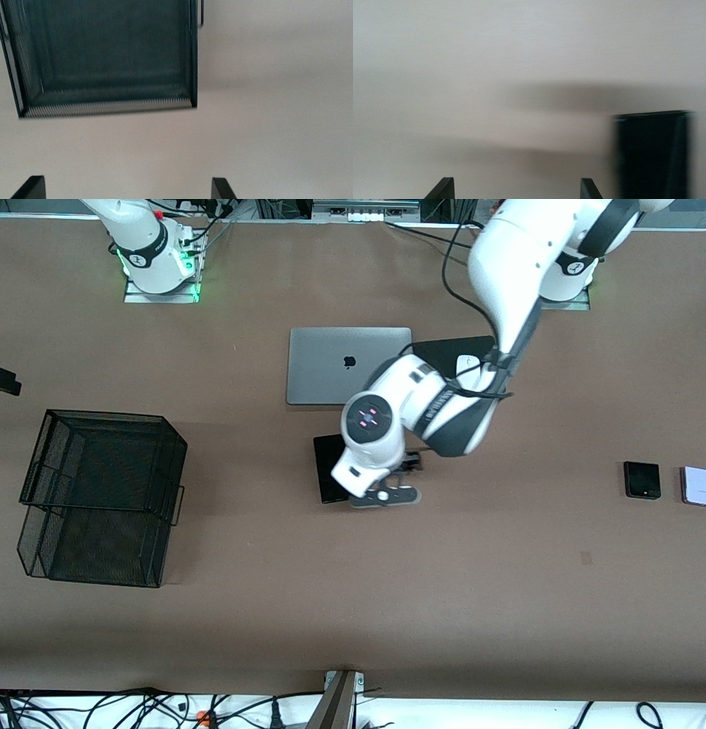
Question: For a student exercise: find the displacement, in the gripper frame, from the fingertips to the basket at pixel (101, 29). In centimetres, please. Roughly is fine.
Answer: left 7cm, then up 11cm, then forward 33cm

